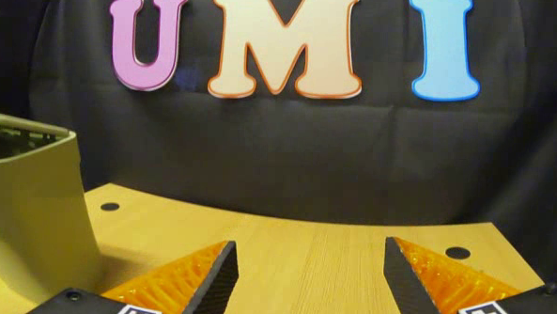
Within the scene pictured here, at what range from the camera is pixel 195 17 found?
678 mm

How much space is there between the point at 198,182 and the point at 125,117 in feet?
1.02

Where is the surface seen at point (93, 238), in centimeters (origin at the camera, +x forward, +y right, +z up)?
(45.6, -34.1, -18.4)

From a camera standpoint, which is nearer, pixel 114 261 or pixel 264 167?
pixel 114 261

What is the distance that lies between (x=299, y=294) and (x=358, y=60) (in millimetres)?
568

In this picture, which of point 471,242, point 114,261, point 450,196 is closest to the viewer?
point 114,261

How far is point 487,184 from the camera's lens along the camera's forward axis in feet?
2.07

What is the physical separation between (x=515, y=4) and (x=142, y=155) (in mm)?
1146

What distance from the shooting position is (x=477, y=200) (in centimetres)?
64.9

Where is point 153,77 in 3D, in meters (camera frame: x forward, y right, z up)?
(0.744, -0.350, 0.231)

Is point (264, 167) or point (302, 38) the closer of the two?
point (302, 38)

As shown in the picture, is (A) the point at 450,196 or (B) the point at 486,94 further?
(A) the point at 450,196

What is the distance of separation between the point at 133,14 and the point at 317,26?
54.5 cm

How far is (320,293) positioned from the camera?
0.48 m

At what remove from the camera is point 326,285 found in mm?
505

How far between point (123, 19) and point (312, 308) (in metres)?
0.94

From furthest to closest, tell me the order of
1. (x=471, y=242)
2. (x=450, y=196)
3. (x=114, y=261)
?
(x=450, y=196)
(x=471, y=242)
(x=114, y=261)

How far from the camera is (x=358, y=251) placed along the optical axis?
24.01 inches

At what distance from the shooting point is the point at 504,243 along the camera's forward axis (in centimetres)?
53.5

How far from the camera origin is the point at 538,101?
53.5 centimetres

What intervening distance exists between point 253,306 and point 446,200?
53.4cm

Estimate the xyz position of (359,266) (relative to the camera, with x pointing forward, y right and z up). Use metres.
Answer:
(0.558, 0.154, -0.259)

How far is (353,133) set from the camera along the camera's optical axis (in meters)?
0.67
